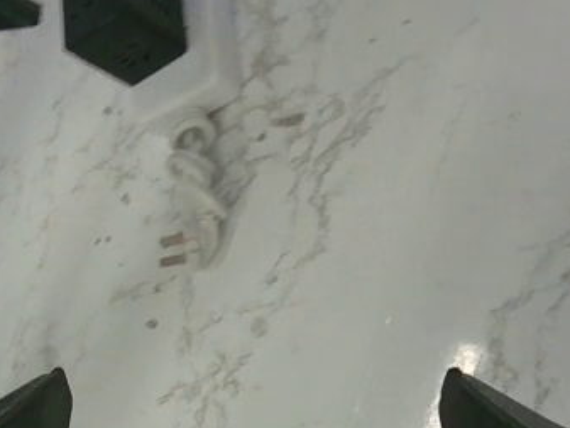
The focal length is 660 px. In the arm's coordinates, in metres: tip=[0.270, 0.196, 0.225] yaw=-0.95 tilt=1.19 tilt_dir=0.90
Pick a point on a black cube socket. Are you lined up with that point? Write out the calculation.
Black cube socket: pixel (122, 7)
Spot straight below the gripper: (503, 425)
Offset right in the image ≈ -0.179 m
Offset up in the image ≈ 0.255 m
Image right, in the arm's axes = (cos(yaw), sin(yaw)) = (cos(-0.95), sin(-0.95)) = (0.582, -0.813)
Image up, in the arm's axes = (-sin(yaw), cos(yaw)) = (0.813, 0.582)
Move = offset right * image right + offset up * image up = -0.179 * (0.582, -0.813) + 0.255 * (0.813, 0.582) = (0.103, 0.294) m
Goal = tip + move = (0.270, 0.196) + (0.103, 0.294) = (0.373, 0.490) m
Length of the move = sqrt(0.103^2 + 0.294^2) = 0.312 m
Lined up (within 0.02 m)? 0.312 >= 0.02, so no
